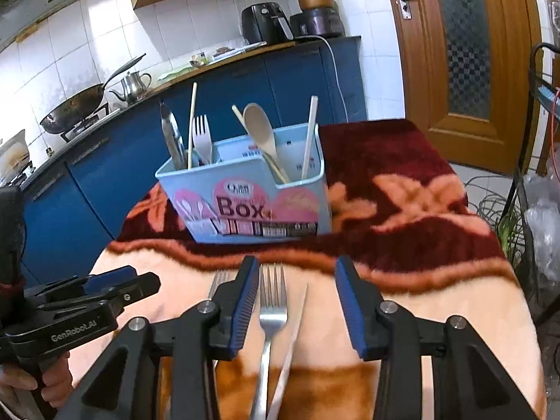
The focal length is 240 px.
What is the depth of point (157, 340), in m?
0.064
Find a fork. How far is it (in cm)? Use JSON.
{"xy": [274, 302], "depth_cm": 20.6}
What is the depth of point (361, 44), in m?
1.265
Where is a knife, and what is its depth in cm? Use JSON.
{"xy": [276, 404], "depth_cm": 12.8}
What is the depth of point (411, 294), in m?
0.181
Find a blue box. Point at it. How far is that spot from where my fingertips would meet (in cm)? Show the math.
Where the fingertips would meet: pixel (297, 267), depth ~ 12.9 cm
Blue box: pixel (232, 199), depth ~ 24.6 cm
Forward = object depth - fingertip depth = 24.6 - 12.9 = 11.7 cm
Right of the fingertips ~ -6.7 cm
Down from the fingertips ~ -3.7 cm
Total distance = sqrt(forward**2 + right**2 + down**2) = sqrt(11.7**2 + (-6.7)**2 + (-3.7)**2) = 14.0 cm
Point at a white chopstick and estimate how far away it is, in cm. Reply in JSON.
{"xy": [315, 98], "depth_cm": 23.6}
